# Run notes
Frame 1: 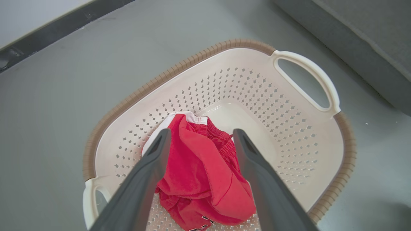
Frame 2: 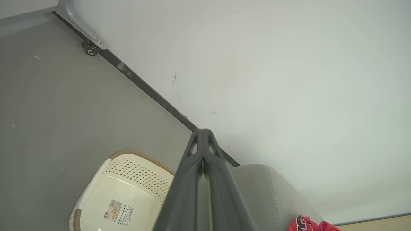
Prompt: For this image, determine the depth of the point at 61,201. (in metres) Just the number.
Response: 0.394

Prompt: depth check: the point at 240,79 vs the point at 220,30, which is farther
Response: point at 240,79

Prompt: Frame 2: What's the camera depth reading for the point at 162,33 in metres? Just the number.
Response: 0.632

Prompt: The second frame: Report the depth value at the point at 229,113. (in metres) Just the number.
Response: 0.851

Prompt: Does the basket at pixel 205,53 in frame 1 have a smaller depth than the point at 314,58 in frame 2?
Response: yes

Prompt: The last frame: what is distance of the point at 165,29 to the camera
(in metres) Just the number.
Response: 0.622

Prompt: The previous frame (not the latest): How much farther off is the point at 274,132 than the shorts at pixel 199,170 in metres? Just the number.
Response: 0.081

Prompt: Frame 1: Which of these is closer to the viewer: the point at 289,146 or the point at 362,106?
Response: point at 289,146

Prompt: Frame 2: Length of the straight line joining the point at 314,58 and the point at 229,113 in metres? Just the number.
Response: 0.447

